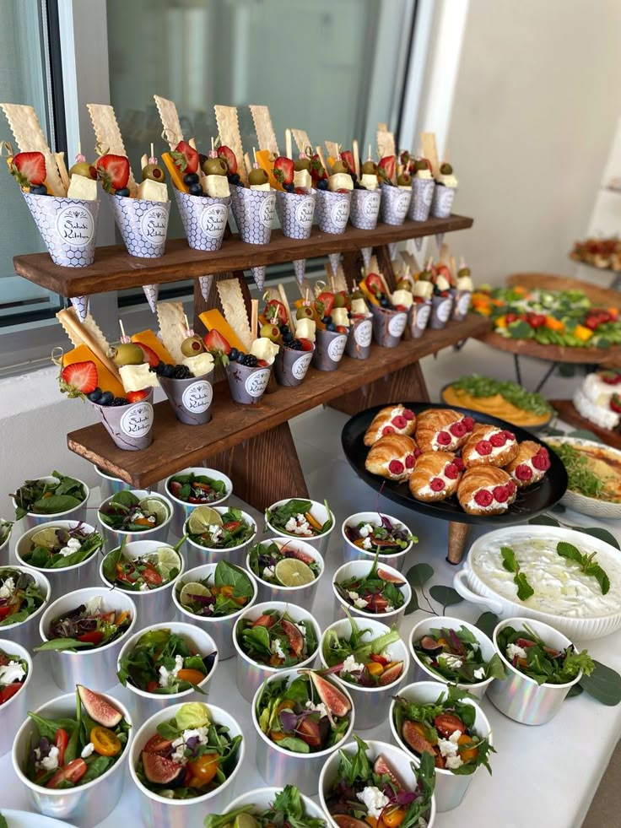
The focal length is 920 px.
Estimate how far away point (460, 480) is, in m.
0.990
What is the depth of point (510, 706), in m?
0.810
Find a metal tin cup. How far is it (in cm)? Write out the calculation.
Location: (81, 796)
Edge pixels: (44, 705), (94, 825)
Size in the image = sqrt((94 - 44)**2 + (825 - 705)**2) = 130 px
Actual size ~ 9.7 cm
Depth = focal length * actual size / size in the image = 920 * 9.7 / 130 = 68.6 cm
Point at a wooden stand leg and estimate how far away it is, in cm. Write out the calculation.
Location: (264, 468)
Edge pixels: (208, 461), (303, 473)
Size in the image = sqrt((303 - 208)**2 + (473 - 461)**2) = 96 px
Actual size ~ 10.6 cm
Depth = focal length * actual size / size in the image = 920 * 10.6 / 96 = 101.6 cm
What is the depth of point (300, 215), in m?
0.956
